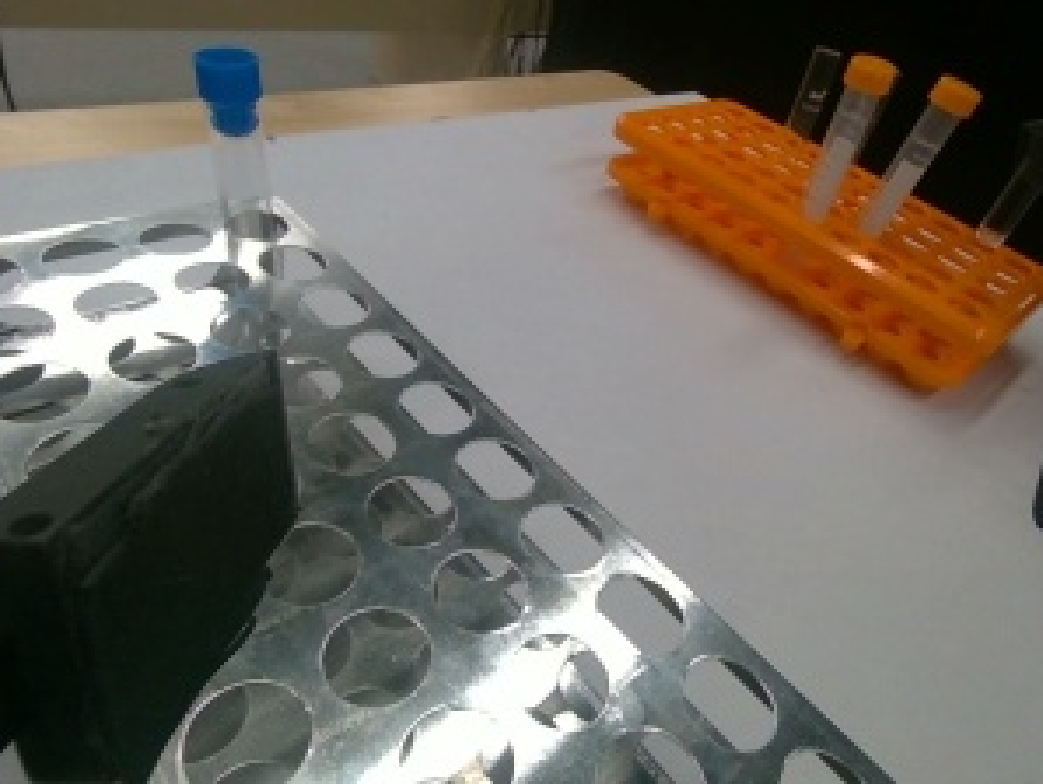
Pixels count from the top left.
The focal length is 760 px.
[INFO] physical length of the blue cap at 225,64: 0.022 m
[INFO] camera-to-orange-capped tube at 953,96 distance: 0.352 m
[INFO] the blue cap at 225,64 width (real): 0.015 m
[INFO] the orange rack or the blue cap at 225,64 in front: the blue cap
